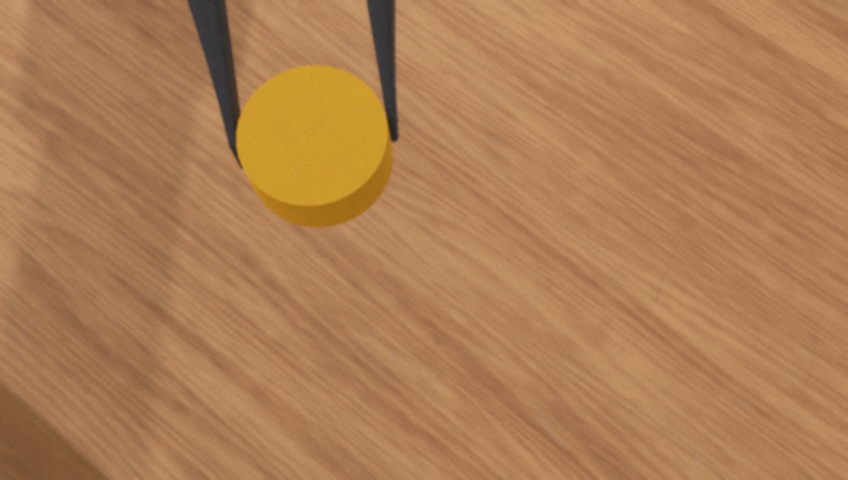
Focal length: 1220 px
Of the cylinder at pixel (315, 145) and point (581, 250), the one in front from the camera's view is the cylinder at pixel (315, 145).
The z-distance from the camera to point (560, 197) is 24 in.
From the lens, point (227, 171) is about 24 in away.
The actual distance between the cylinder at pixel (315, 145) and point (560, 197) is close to 10 in.
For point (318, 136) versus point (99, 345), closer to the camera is point (318, 136).
